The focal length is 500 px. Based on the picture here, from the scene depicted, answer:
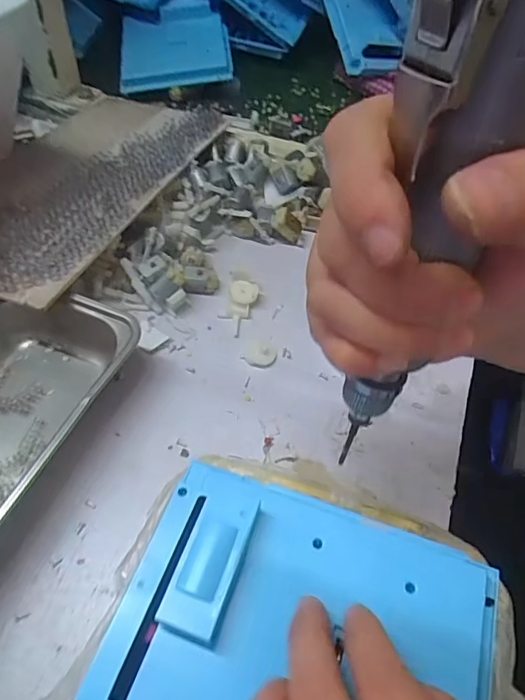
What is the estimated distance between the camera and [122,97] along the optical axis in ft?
1.848

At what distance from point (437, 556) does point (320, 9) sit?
62.6cm

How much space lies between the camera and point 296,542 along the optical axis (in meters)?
0.232

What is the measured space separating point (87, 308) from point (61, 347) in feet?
0.136

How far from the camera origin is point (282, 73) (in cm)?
63.6

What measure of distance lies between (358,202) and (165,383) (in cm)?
24.5

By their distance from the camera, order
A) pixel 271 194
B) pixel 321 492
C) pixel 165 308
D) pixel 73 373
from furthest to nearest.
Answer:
pixel 271 194 → pixel 165 308 → pixel 73 373 → pixel 321 492

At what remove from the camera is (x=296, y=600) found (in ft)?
0.713

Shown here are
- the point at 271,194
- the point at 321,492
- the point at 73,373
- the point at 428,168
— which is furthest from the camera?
the point at 271,194

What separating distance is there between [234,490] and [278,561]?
0.039 metres

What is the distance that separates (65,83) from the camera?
530 millimetres

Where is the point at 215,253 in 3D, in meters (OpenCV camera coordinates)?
(-0.041, -0.084, 0.435)

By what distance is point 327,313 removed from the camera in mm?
169

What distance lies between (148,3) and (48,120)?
0.205m

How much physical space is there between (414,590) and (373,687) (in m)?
0.069

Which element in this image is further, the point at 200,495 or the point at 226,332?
the point at 226,332

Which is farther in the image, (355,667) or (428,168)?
(355,667)

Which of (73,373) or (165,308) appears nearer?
(73,373)

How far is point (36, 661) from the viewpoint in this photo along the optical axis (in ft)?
0.812

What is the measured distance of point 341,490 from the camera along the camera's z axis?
27.0 centimetres

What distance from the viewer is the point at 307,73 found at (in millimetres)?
646

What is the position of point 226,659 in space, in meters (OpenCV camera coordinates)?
(-0.015, 0.126, 0.202)

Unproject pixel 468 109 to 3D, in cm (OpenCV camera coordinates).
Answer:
(5.1, -6.0, 12.5)
